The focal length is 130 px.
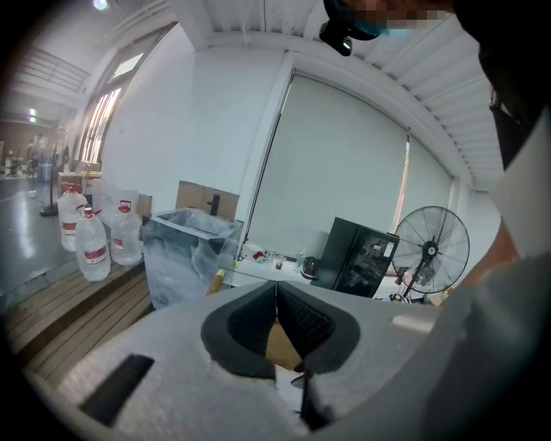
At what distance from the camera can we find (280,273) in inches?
48.34

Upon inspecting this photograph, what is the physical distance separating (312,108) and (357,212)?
1281mm

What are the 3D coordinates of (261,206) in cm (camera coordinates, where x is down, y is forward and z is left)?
(-11.2, 131.9, 14.9)

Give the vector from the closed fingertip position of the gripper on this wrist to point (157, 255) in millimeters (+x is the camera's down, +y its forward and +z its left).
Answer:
(167, 471, 693)

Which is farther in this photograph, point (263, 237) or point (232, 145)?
point (263, 237)

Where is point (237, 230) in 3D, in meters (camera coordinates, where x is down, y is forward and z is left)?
(0.094, 0.899, 0.274)

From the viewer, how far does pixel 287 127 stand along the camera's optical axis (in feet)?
3.94

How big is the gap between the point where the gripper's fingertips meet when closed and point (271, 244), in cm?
129.4

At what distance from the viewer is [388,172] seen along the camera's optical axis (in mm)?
1283

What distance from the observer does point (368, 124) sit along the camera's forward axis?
1.19 metres

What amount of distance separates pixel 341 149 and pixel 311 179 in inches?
19.66

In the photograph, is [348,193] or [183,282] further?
[348,193]

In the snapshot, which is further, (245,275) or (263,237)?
(263,237)

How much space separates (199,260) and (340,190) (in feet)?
4.58

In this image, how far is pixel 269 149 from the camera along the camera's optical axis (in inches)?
48.42

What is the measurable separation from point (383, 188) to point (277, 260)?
152.8cm

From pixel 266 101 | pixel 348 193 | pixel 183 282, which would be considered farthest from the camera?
pixel 348 193

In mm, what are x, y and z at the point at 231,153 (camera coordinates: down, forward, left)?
(-552, 1033, 388)

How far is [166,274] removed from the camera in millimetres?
602

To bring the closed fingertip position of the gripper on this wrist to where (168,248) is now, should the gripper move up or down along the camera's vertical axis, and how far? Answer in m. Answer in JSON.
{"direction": "down", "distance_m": 0.116}

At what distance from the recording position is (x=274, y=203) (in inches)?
51.79

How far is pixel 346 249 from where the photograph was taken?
81.4cm

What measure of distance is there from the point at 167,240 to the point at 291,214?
1072 millimetres

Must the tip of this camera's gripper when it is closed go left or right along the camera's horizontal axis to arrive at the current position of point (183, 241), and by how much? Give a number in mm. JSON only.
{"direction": "left", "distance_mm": 472}

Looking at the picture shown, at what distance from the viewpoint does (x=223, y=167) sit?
104.8 cm

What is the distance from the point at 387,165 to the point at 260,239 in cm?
179.9

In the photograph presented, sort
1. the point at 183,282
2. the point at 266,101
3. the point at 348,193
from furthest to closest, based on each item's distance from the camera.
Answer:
the point at 348,193 → the point at 266,101 → the point at 183,282
